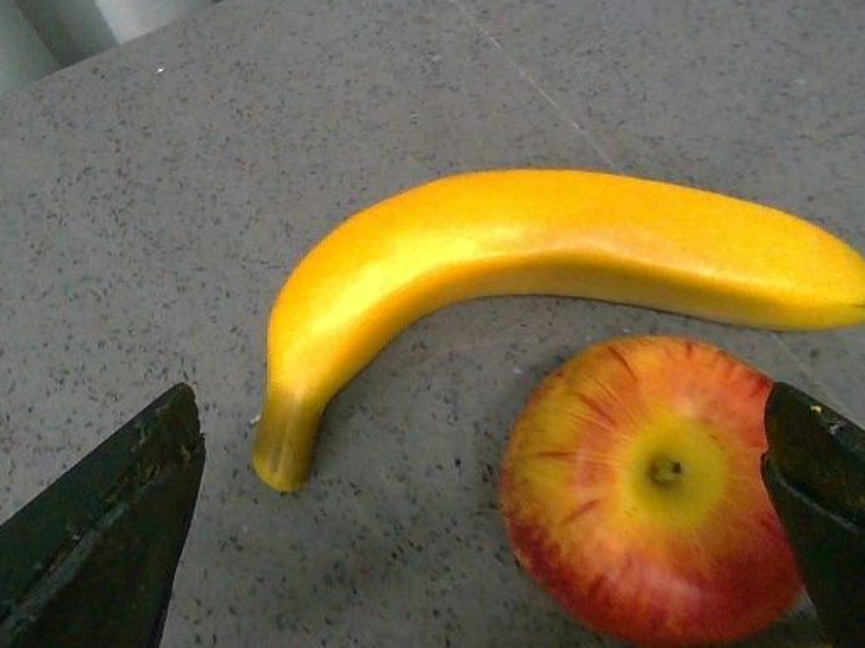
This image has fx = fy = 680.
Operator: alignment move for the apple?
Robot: right 3.7 cm and down 4.1 cm
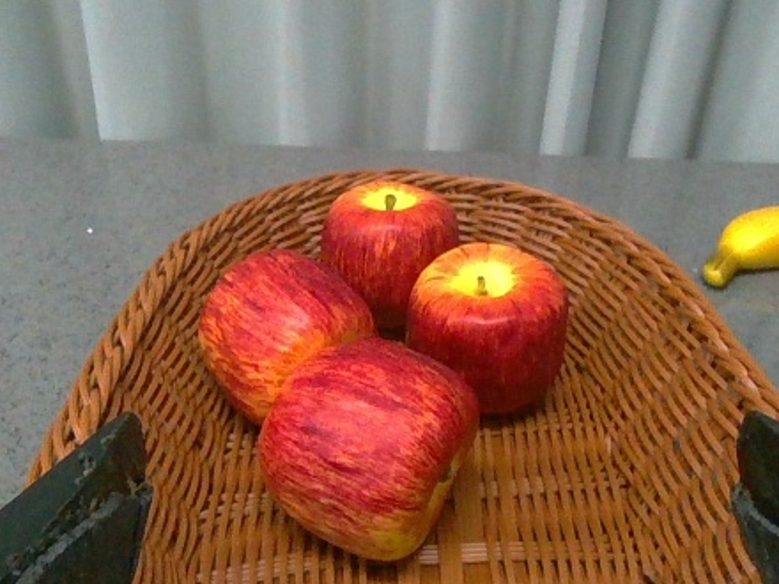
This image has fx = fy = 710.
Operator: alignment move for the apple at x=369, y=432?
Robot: left 0.8 cm and down 8.1 cm
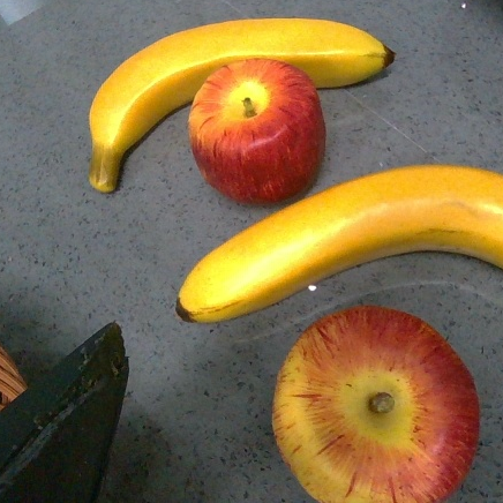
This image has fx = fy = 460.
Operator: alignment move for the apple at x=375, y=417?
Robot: right 2.4 cm and down 4.7 cm
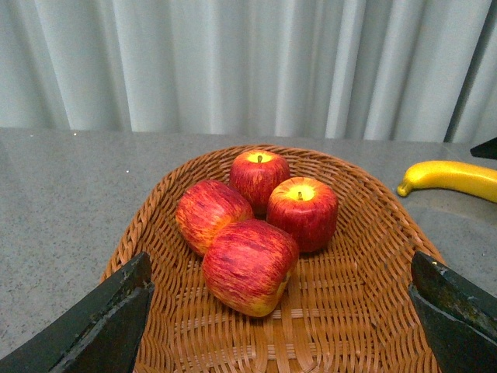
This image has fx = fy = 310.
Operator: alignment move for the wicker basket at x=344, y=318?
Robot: right 6.7 cm and down 14.0 cm
